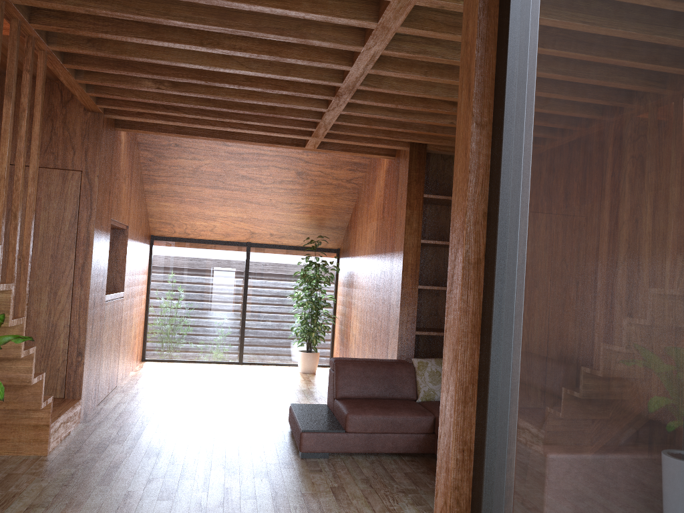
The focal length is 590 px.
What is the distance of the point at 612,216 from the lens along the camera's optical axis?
1.00 m

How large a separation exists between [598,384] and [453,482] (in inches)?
21.2

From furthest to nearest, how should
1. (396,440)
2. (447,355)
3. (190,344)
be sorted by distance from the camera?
(190,344) → (396,440) → (447,355)

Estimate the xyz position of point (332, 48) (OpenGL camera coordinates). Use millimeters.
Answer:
(-98, 1104, -3092)

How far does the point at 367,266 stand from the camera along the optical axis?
6.11 metres

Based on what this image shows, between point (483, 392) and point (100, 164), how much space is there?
3.88 meters

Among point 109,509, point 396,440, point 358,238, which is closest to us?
point 109,509

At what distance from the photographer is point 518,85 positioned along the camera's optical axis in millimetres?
1382

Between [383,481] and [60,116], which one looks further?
[60,116]

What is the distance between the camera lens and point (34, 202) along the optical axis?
3.15 meters

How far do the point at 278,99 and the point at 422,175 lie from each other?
1.52 metres

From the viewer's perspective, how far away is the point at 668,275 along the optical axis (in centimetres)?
86

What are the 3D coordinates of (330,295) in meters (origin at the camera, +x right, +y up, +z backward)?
(-0.26, -0.44, -7.36)

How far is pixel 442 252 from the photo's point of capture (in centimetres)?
536

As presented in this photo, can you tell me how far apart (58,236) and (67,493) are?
2020mm

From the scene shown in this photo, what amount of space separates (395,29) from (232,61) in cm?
108

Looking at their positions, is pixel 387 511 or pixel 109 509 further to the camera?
pixel 387 511

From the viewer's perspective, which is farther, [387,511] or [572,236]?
[387,511]

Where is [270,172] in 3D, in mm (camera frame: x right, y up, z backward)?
(-880, 950, -6449)

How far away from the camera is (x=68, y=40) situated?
10.2 feet

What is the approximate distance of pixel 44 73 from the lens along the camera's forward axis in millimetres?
3164

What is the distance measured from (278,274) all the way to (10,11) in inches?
204

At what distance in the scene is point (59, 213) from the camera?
4.34m
